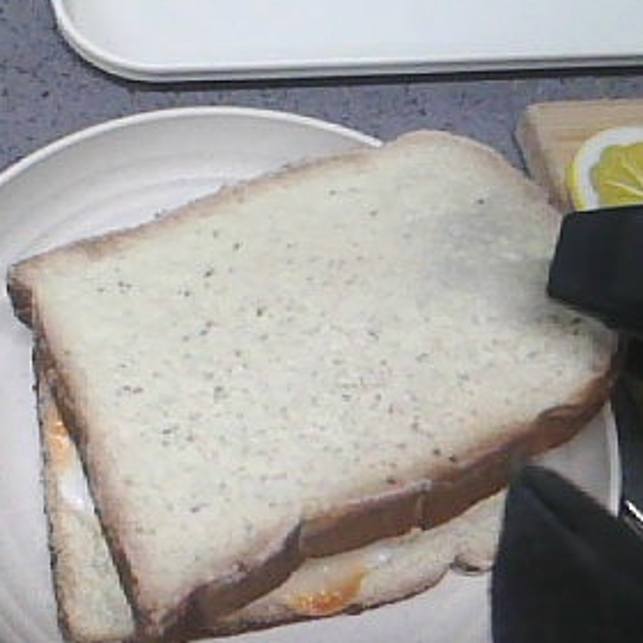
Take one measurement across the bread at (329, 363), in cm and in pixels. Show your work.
Actual size ≈ 10.6 cm
Endpoints: (262, 178), (392, 536)
Size in the image = √((392 - 262)² + (536 - 178)²) = 381 px
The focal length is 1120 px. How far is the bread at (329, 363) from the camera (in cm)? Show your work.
Distance = focal length · actual size / size in the image = 1120 · 10.6 / 381 = 31.2 cm
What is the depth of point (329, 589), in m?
0.28
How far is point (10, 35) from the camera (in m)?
0.40
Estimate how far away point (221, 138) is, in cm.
35.6
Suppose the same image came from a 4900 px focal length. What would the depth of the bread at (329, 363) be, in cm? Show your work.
Distance = focal length · actual size / size in the image = 4900 · 10.6 / 381 = 136.3 cm
